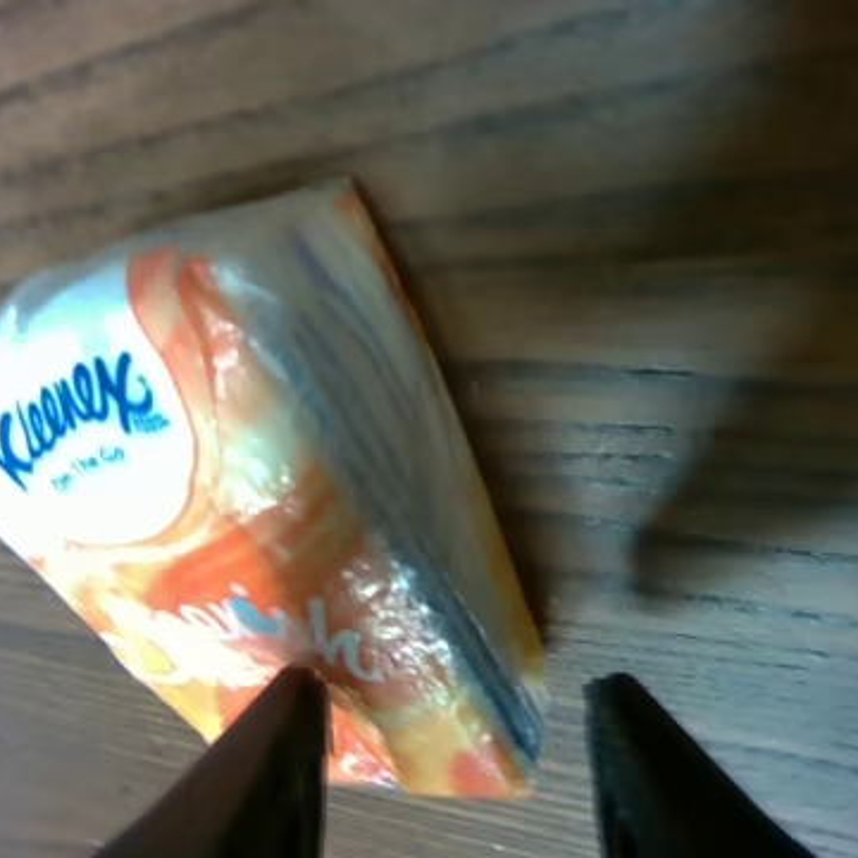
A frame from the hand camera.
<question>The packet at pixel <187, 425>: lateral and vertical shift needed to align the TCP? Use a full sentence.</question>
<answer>Lining up the fingers on the packet at pixel <187, 425> means moving them 27 mm to the left and 42 mm up.</answer>
